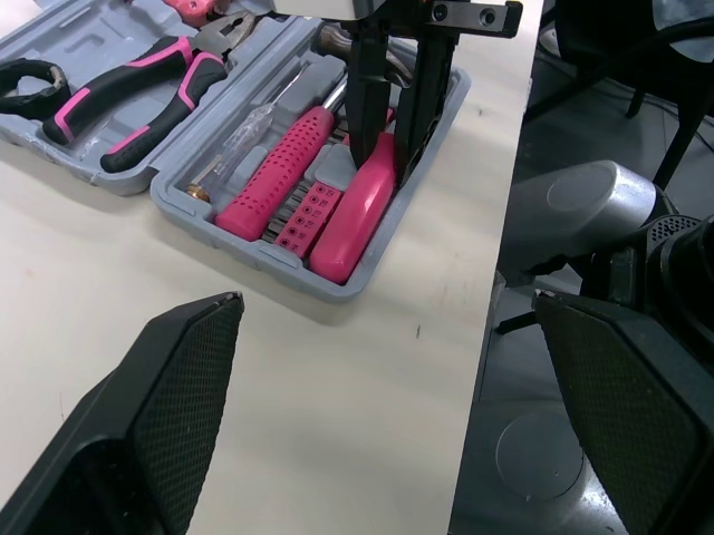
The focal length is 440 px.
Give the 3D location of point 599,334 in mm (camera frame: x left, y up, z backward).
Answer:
(-42, -12, -76)

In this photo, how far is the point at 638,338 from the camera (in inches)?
2.71

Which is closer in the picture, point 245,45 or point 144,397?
point 144,397

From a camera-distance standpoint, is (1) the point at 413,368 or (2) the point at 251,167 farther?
(2) the point at 251,167

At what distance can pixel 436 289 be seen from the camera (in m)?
0.229

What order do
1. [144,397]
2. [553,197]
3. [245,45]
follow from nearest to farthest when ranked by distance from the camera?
[144,397] → [245,45] → [553,197]

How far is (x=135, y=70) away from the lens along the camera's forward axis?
24.4 cm

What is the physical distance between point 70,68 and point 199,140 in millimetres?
97

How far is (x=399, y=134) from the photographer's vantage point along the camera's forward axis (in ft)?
0.705

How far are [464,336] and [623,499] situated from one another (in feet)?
0.488

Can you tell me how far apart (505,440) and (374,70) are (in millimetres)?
235

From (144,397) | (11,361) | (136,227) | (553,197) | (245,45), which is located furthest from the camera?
(553,197)

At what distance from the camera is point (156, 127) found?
0.758 ft

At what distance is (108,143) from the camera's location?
227mm

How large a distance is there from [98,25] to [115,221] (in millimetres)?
144

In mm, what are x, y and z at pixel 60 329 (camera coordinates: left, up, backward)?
(130, -27, -188)

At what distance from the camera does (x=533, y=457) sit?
10.46 inches

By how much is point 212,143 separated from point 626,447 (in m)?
0.226

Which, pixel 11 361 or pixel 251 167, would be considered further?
pixel 251 167

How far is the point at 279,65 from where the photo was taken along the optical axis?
272mm

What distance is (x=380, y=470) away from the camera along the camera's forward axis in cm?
18.2

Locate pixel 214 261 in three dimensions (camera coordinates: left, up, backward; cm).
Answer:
(7.1, 0.3, -21.3)

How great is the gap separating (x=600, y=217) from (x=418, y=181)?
182mm
